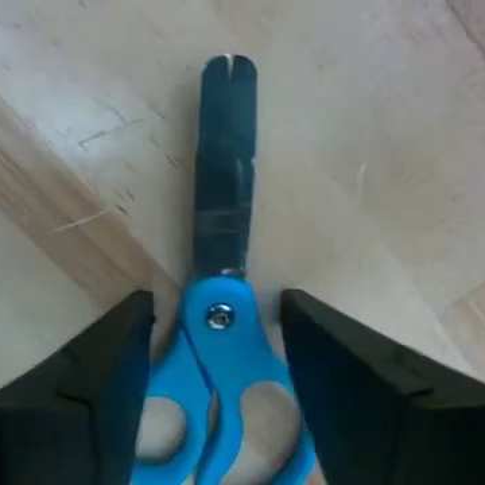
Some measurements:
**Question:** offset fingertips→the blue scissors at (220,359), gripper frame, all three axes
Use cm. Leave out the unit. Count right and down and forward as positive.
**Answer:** [-0.3, 0.1, -1.7]

